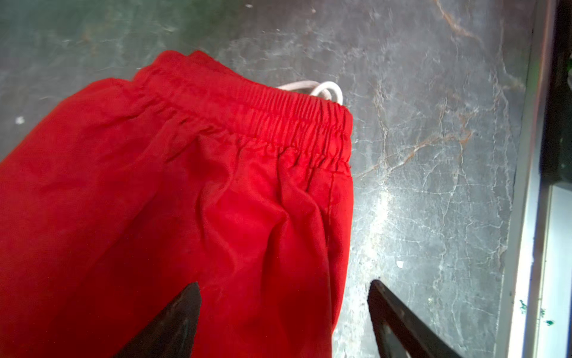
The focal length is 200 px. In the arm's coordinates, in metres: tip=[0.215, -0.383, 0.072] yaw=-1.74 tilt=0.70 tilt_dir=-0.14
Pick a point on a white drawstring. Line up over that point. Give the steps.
White drawstring: at (302, 85)
Spot straight below the gripper: (283, 275)
Gap right in the picture: about 0.019 m
Gap up in the picture: about 0.146 m
Picture right, in the arm's axes = (cos(yaw), sin(yaw)) = (cos(-1.74), sin(-1.74)) = (-0.168, -0.986)
Picture up, in the arm's axes = (-sin(yaw), cos(yaw)) = (0.986, -0.168)
Move = gap right * picture right + gap up * picture up = 0.019 * (-0.168, -0.986) + 0.146 * (0.986, -0.168) = (0.141, -0.043) m
Goal = tip + move = (0.215, -0.383) + (0.141, -0.043) = (0.356, -0.426) m
Distance to move = sqrt(0.141^2 + (-0.043)^2) = 0.147 m
Lined up already (within 0.02 m)? 0.147 >= 0.02, so no
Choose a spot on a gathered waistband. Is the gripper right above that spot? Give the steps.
Gathered waistband: at (290, 120)
Spot straight below the gripper: (283, 275)
Gap right in the picture: about 0.006 m
Gap up in the picture: about 0.095 m
Picture right, in the arm's axes = (cos(yaw), sin(yaw)) = (cos(-1.74), sin(-1.74)) = (-0.168, -0.986)
Picture up, in the arm's axes = (-sin(yaw), cos(yaw)) = (0.986, -0.168)
Move = gap right * picture right + gap up * picture up = 0.006 * (-0.168, -0.986) + 0.095 * (0.986, -0.168) = (0.093, -0.022) m
Goal = tip + move = (0.215, -0.383) + (0.093, -0.022) = (0.308, -0.405) m
Distance to move = sqrt(0.093^2 + (-0.022)^2) = 0.096 m
Lined up (within 0.02 m)? 0.096 >= 0.02, so no
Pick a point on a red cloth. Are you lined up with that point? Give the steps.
Red cloth: at (179, 178)
Spot straight below the gripper: (283, 275)
Gap right in the picture: about -0.073 m
Gap up in the picture: about 0.061 m
Picture right, in the arm's axes = (cos(yaw), sin(yaw)) = (cos(-1.74), sin(-1.74)) = (-0.168, -0.986)
Picture up, in the arm's axes = (-sin(yaw), cos(yaw)) = (0.986, -0.168)
Move = gap right * picture right + gap up * picture up = -0.073 * (-0.168, -0.986) + 0.061 * (0.986, -0.168) = (0.072, 0.062) m
Goal = tip + move = (0.215, -0.383) + (0.072, 0.062) = (0.287, -0.321) m
Distance to move = sqrt(0.072^2 + 0.062^2) = 0.095 m
Lined up (within 0.02 m)? 0.095 >= 0.02, so no
